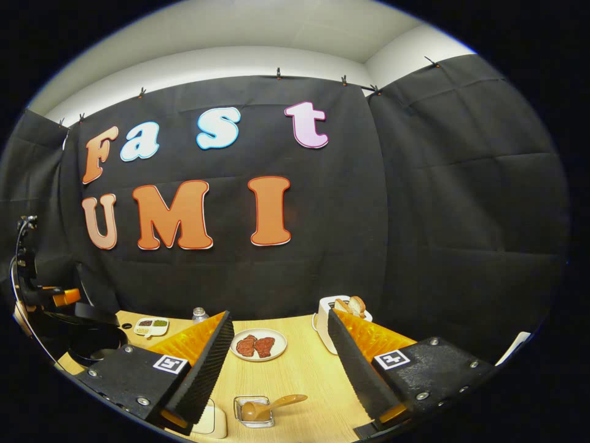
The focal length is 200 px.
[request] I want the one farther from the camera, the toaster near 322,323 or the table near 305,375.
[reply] toaster
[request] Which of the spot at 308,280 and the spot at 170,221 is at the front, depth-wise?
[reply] spot at 170,221
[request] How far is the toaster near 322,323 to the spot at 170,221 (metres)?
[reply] 0.747
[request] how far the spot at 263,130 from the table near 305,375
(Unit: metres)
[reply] 1.029
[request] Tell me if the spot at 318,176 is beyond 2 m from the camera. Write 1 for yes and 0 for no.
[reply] 0
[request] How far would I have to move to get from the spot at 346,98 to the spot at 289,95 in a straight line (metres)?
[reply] 0.308
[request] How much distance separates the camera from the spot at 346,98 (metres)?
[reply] 0.828
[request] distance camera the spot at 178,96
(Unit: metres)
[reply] 0.658
